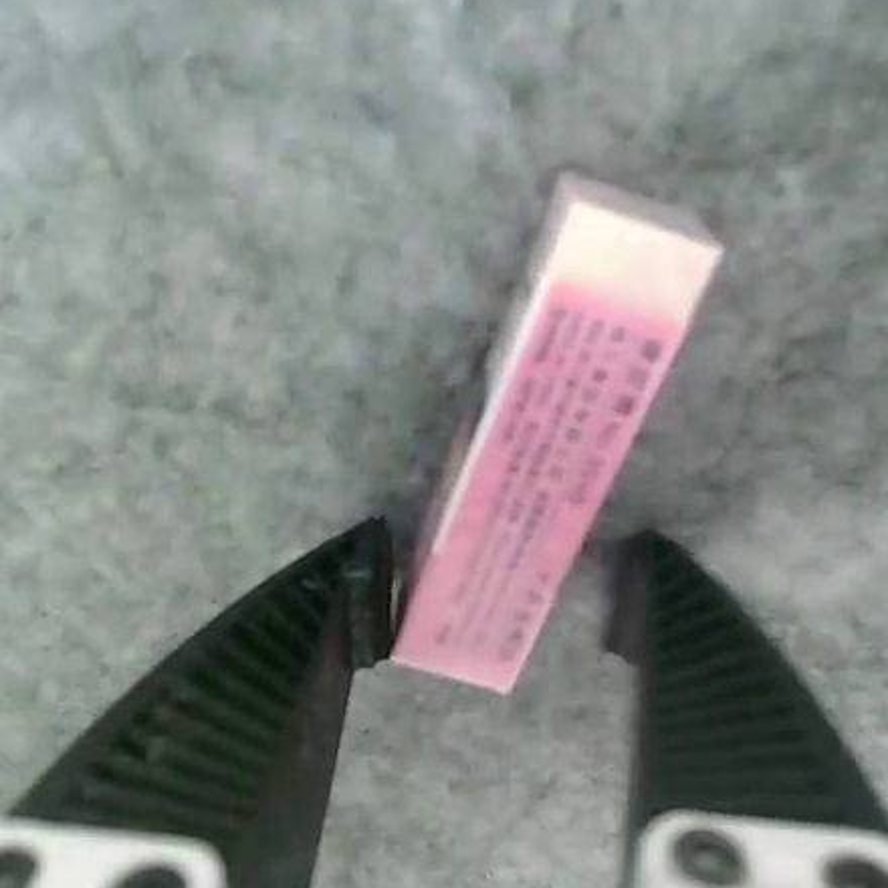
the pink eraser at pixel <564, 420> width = 1.7 cm
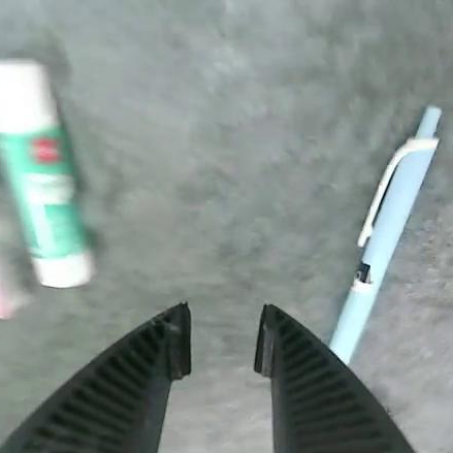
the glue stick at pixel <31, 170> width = 2.5 cm
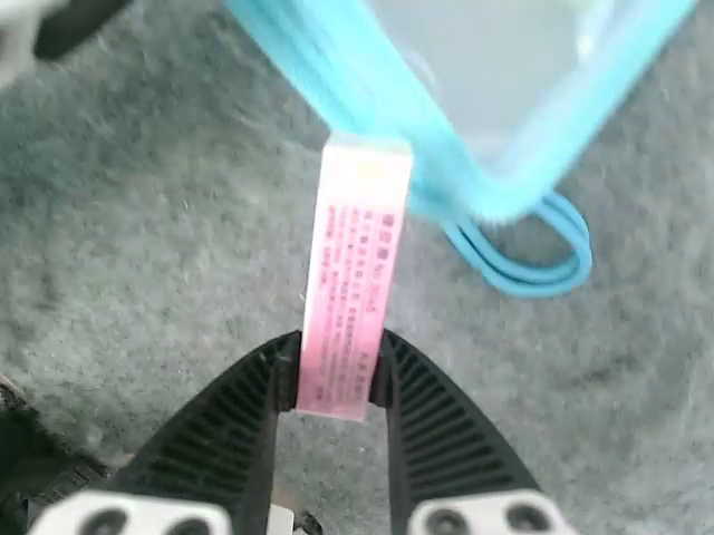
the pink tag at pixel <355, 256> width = 1.9 cm
